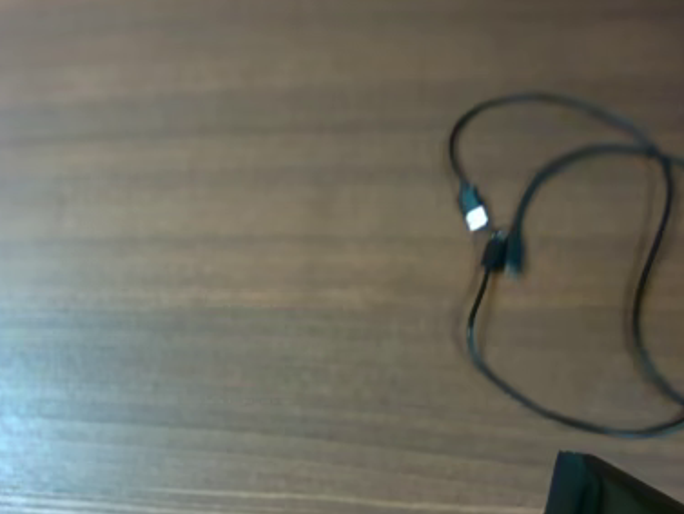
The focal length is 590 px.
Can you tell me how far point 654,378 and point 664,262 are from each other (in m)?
0.081

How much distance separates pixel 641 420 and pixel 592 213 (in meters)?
0.140

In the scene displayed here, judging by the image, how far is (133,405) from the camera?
362mm

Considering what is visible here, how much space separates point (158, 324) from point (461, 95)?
0.955 ft

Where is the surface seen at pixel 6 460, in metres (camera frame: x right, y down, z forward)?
(-0.211, 0.128, 0.346)

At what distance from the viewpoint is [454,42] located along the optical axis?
1.665ft

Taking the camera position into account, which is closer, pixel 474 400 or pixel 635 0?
pixel 474 400

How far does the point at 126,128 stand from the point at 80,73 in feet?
0.297

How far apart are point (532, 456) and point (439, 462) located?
0.051 meters

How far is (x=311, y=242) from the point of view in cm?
41.6

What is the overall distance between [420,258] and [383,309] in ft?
0.148

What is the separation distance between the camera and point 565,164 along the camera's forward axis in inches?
17.30

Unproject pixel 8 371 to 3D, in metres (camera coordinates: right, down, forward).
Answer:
(-0.227, 0.078, 0.376)

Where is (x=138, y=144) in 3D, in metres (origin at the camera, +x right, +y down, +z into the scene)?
(-0.168, -0.093, 0.471)

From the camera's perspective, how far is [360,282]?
0.399 metres

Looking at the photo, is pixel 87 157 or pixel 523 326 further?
pixel 87 157

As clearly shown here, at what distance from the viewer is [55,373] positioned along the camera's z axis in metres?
0.374

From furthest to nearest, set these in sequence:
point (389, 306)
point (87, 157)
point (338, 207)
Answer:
point (87, 157) > point (338, 207) > point (389, 306)

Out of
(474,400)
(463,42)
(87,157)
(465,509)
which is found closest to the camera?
(465,509)

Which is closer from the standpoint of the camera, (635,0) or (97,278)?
(97,278)

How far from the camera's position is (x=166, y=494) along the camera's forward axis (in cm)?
33.4

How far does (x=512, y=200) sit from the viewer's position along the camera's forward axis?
1.396 ft

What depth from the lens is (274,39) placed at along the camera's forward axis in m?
0.523
